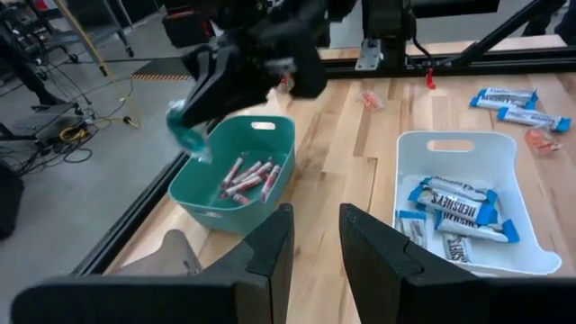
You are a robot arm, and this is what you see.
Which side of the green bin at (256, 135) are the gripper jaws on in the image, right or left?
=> right
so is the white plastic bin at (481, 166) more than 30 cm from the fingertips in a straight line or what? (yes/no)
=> yes
